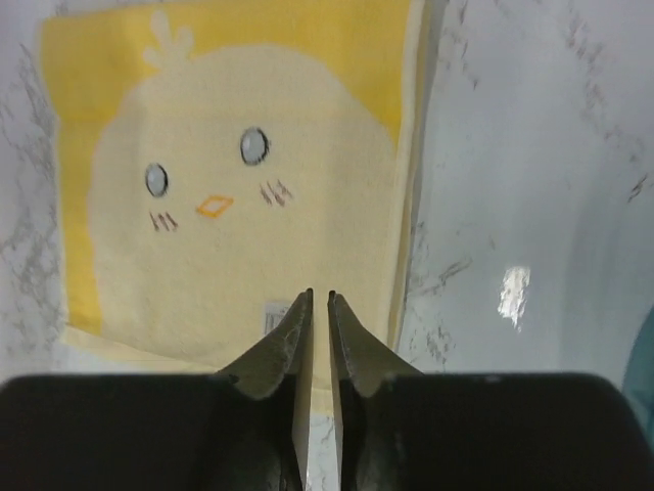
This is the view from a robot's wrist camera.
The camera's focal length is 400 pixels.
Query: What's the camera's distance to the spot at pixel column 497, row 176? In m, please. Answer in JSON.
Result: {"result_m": 0.192}
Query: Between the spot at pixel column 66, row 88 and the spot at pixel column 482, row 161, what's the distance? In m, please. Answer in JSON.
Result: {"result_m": 0.272}
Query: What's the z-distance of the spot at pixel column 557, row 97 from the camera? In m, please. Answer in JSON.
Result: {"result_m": 0.180}
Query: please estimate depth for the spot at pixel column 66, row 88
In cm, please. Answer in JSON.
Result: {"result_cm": 26.9}
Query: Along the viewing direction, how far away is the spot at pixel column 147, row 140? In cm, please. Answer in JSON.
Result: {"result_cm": 26.2}
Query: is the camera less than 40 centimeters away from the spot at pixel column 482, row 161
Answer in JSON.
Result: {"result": true}
